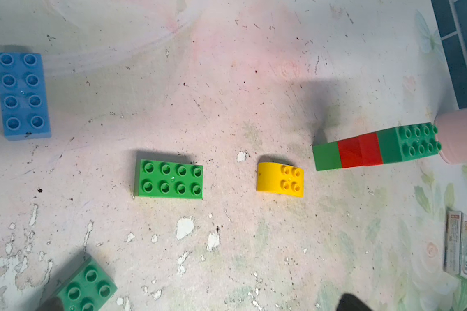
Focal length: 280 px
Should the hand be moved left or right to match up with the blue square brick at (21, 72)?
left
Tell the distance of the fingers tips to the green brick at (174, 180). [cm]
16.7
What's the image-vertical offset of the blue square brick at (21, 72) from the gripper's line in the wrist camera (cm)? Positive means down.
-3.5
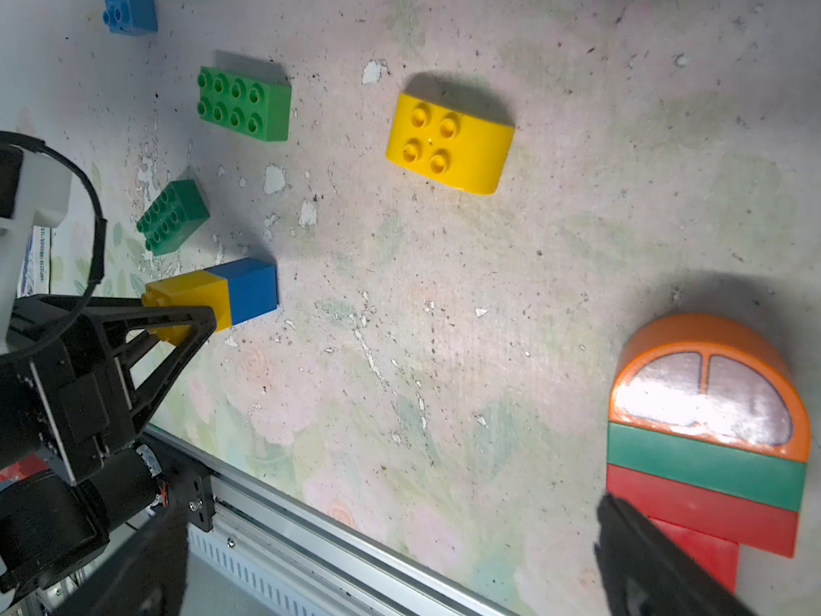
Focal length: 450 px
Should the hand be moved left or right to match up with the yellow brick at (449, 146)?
right
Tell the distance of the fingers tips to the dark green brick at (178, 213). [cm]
30.5
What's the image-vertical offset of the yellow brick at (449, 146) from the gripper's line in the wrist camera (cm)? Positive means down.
-3.9
